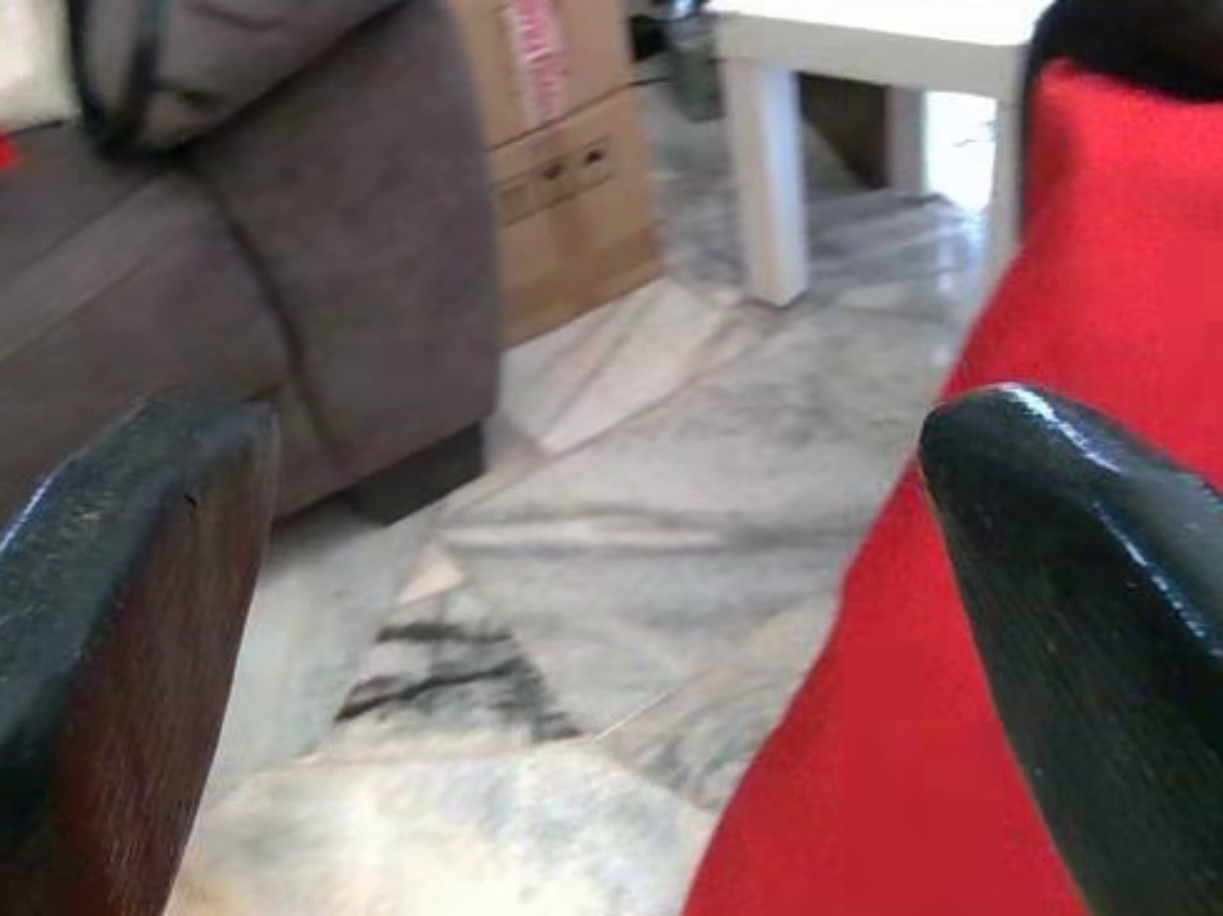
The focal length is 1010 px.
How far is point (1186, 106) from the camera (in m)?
0.40
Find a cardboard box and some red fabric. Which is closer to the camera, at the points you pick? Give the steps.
Cardboard box: at (570, 185), depth ≈ 109.9 cm
Red fabric: at (1099, 313), depth ≈ 38.8 cm
Comparison: 38.8 < 109.9
Answer: red fabric
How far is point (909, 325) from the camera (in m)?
1.03
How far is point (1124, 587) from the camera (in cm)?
6.8
